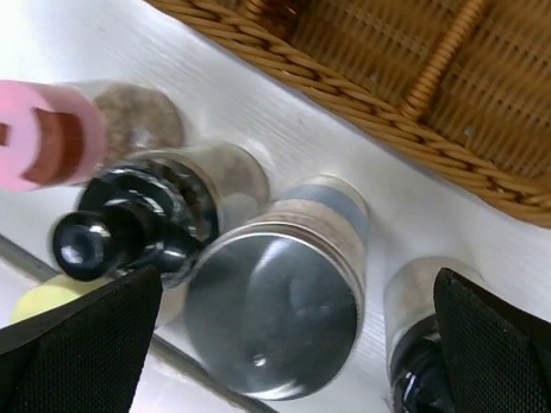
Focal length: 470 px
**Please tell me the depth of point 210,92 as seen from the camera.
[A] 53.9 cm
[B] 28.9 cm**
B

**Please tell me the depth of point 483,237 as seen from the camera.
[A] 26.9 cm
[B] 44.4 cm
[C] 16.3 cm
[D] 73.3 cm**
A

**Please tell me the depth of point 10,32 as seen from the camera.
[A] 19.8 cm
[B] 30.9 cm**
B

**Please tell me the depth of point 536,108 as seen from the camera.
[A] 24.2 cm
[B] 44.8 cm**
A

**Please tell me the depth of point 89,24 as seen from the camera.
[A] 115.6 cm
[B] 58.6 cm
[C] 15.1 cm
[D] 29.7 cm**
D

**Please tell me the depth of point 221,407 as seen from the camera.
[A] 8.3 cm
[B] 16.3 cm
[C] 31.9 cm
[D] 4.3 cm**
C

